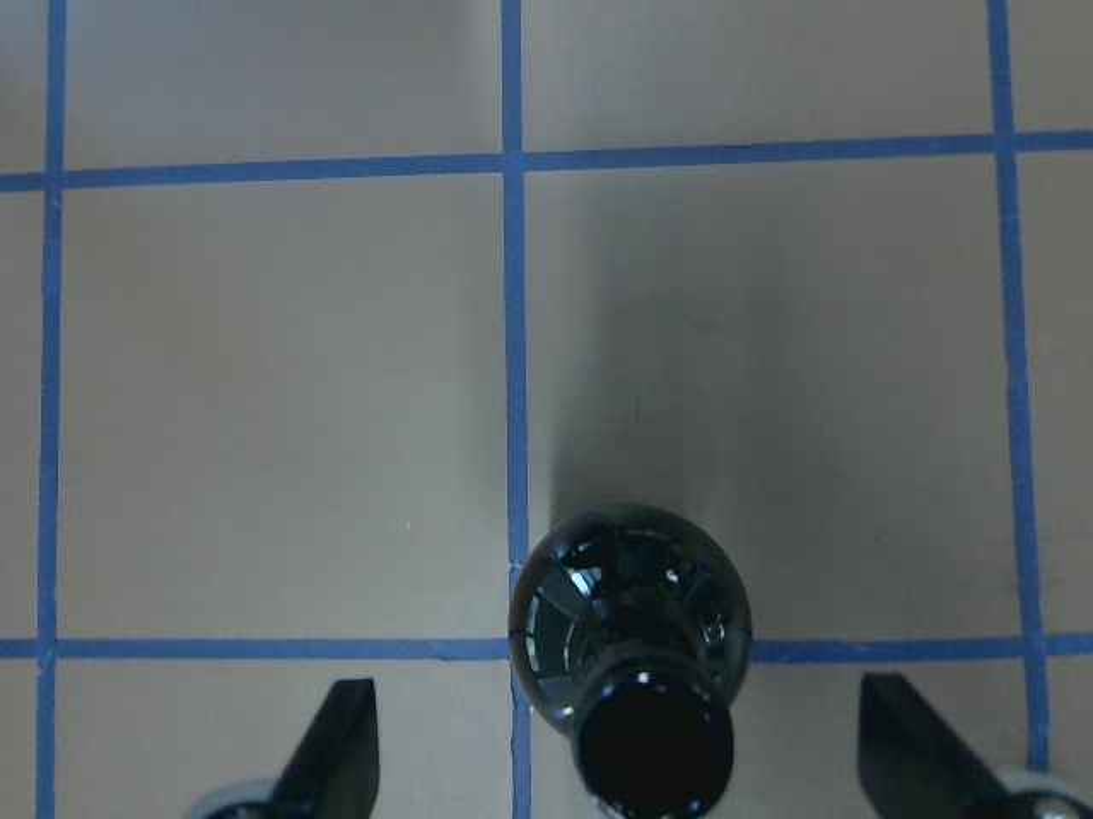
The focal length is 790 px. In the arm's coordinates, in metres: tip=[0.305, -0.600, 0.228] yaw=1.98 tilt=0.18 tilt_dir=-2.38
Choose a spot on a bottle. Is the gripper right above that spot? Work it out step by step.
Bottle: at (627, 615)
Going straight down, the gripper lands at: (612, 695)
Gap right in the picture ≈ 0.004 m
Gap up in the picture ≈ 0.012 m
Picture right, in the arm's axes = (cos(yaw), sin(yaw)) = (cos(1.98), sin(1.98)) = (-0.398, 0.917)
Picture up, in the arm's axes = (-sin(yaw), cos(yaw)) = (-0.917, -0.398)
Move = gap right · picture right + gap up · picture up = 0.004 · (-0.398, 0.917) + 0.012 · (-0.917, -0.398) = (-0.013, -0.001) m
Goal = tip + move = (0.305, -0.600) + (-0.013, -0.001) = (0.292, -0.601) m
Length of the move = √((-0.013)² + (-0.001)²) = 0.013 m
Lined up (within 0.02 m)? 0.013 < 0.02, so yes
